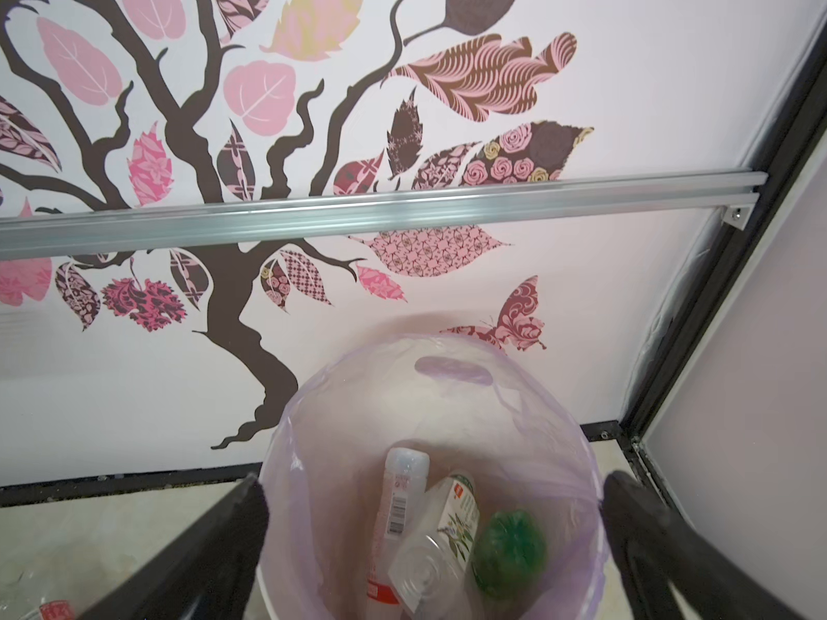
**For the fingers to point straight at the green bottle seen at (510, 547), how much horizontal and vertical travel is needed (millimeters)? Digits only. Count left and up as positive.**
-74, -272

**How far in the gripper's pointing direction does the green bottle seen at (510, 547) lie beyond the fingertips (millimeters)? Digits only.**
142

